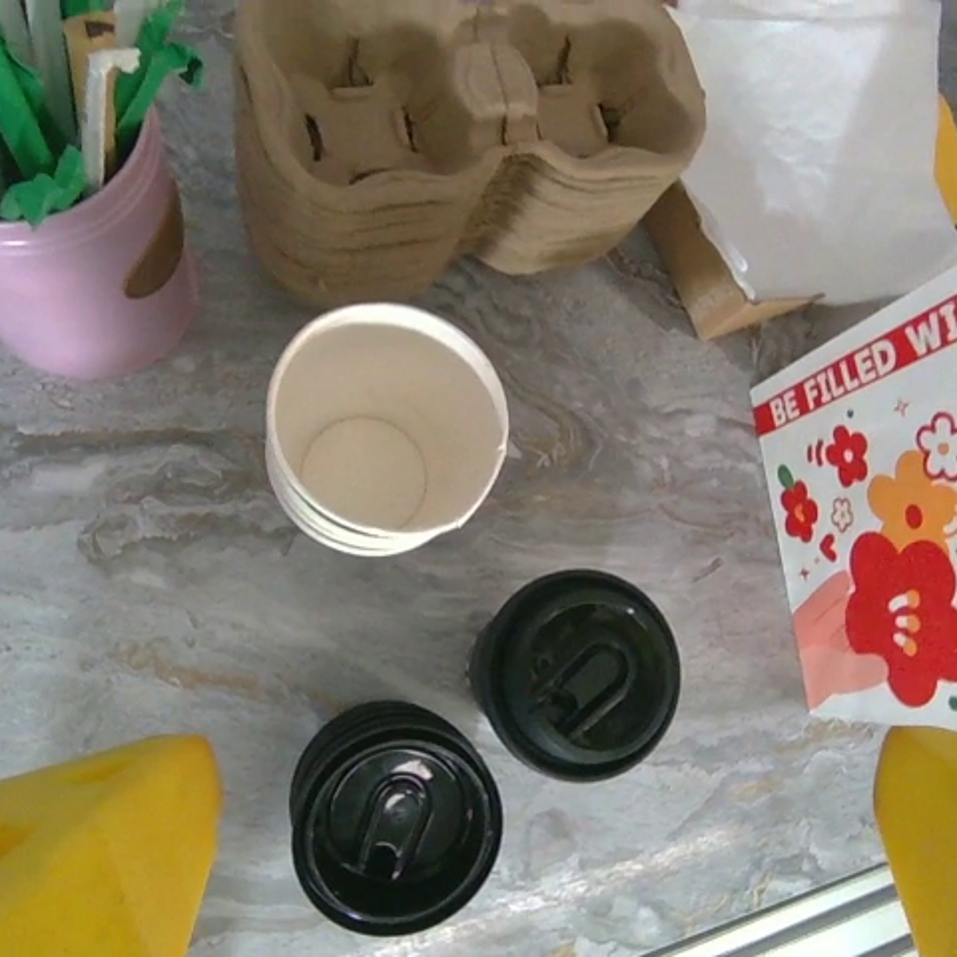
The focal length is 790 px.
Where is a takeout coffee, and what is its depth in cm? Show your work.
Pixel: (577, 676)
Edge pixels: (507, 603), (652, 748)
Size in pixels = √((652 - 507)² + (748 - 603)²) = 205 px
True size ≈ 8.7 cm
Depth = focal length × true size / size in pixels = 790 × 8.7 / 205 = 33.5 cm
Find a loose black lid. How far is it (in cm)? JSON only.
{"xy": [397, 818], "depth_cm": 34.8}
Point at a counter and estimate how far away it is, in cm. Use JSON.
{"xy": [86, 541], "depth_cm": 39.0}
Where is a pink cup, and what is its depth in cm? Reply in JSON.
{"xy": [54, 280], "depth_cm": 30.3}
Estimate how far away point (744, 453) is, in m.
0.51
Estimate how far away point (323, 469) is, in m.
0.38
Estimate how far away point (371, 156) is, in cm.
36.0
